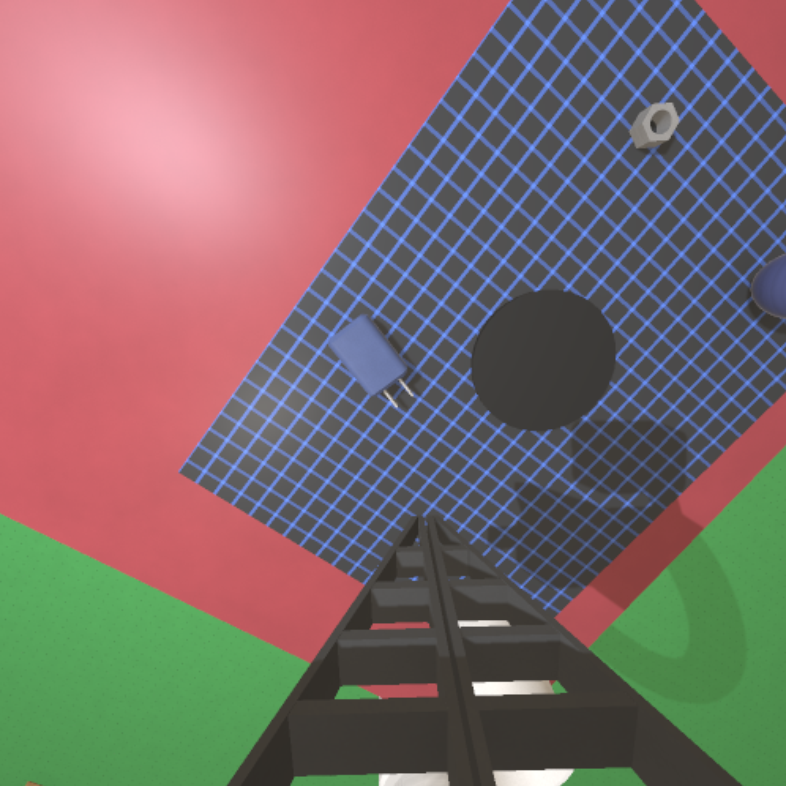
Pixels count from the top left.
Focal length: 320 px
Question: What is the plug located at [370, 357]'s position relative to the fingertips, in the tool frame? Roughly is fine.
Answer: Approximately 2 cm left, 4 cm up and 10 cm forward.

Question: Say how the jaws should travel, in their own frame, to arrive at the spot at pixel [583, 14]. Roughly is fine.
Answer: Should be 10 cm right, 23 cm up and 12 cm forward.

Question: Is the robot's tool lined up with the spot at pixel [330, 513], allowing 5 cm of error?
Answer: No.

